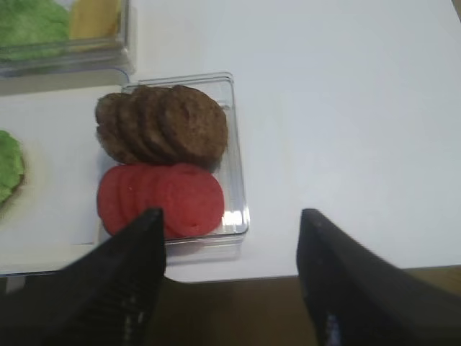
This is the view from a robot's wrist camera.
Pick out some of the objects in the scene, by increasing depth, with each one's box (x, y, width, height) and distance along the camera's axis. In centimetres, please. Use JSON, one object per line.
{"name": "red tomato slice", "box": [97, 166, 30, 69], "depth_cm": 34.3}
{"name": "brown burger patty", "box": [97, 125, 43, 39], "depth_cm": 36.2}
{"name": "brown burger patty", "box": [140, 87, 39, 74], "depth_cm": 37.4}
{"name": "brown burger patty", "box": [117, 86, 47, 77], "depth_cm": 37.6}
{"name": "red tomato slice", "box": [152, 164, 72, 73], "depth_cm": 37.9}
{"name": "brown burger patty", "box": [158, 86, 70, 79], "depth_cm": 40.3}
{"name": "green lettuce leaf", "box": [0, 130, 24, 73], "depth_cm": 41.6}
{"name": "white cutting board", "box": [0, 86, 120, 167], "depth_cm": 41.7}
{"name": "clear plastic tray", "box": [122, 73, 127, 171], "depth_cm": 43.0}
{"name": "clear plastic tray", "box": [0, 0, 136, 79], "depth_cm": 43.9}
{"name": "yellow cheese slice", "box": [70, 0, 51, 40], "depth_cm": 46.3}
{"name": "green lettuce leaf", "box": [0, 0, 70, 61], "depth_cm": 47.9}

